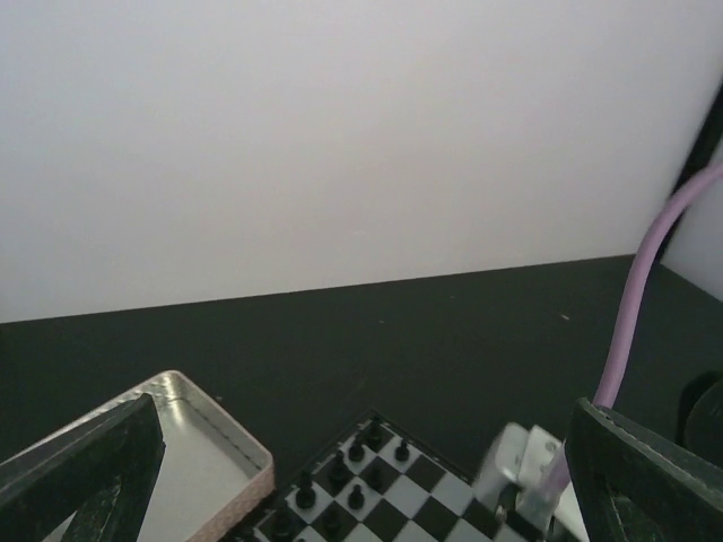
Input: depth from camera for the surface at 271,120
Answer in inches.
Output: Depth: 22.5 inches.
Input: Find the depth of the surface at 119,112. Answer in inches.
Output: Estimated at 20.4 inches.
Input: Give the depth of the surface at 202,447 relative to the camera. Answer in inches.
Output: Approximately 17.7 inches.
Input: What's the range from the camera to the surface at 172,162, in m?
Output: Depth: 0.565 meters.
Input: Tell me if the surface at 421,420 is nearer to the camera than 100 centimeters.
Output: yes
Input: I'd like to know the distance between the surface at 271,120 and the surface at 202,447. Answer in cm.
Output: The distance is about 39.9 centimeters.
